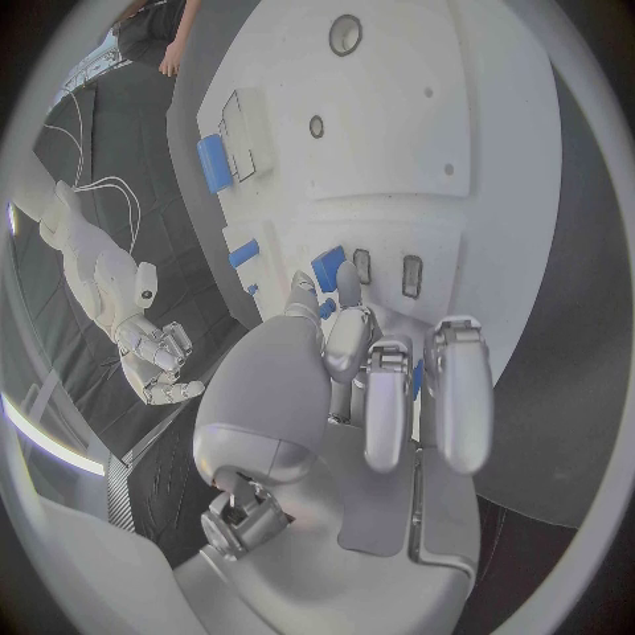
I want to know how far the spot at pixel <326, 195> is from the camera.
=> approx. 4.5 in
quick q: the small blue peg @ <327, 265> under 9 in from the cam?
=> yes
So how far away from us is the spot at pixel <339, 185> in this picture?
=> approx. 4.1 in
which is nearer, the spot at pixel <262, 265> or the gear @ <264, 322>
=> not in frame
